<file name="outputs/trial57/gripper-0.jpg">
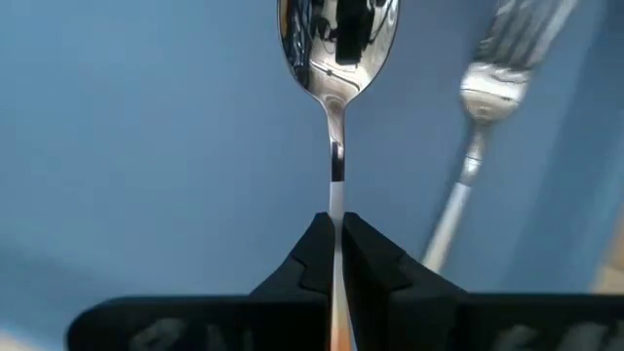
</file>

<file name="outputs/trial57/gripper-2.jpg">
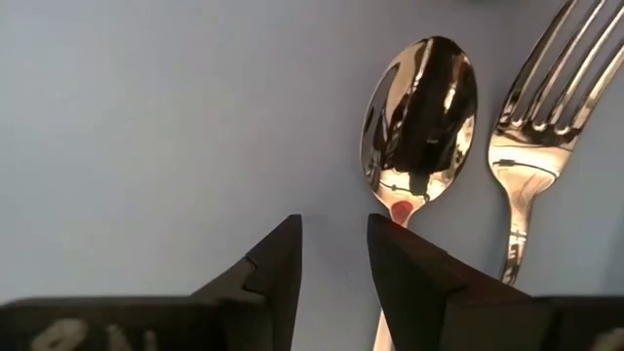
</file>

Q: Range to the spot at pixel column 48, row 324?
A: 3.3 cm
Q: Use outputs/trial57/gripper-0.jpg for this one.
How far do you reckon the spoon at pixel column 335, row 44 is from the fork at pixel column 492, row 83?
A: 8.6 cm
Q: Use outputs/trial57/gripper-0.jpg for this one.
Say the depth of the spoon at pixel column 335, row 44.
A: 9.6 cm
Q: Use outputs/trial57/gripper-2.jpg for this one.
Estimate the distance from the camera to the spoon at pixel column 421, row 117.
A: 10.0 cm
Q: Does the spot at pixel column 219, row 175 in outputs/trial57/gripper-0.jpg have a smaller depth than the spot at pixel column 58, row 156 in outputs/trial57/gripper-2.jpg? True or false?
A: false
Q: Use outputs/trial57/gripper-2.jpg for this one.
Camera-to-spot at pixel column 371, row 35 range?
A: 11.0 cm
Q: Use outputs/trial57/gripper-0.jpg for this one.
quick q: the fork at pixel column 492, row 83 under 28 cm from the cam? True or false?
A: true
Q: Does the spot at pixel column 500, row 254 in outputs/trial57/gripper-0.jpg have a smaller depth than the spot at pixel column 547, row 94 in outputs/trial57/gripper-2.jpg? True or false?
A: false
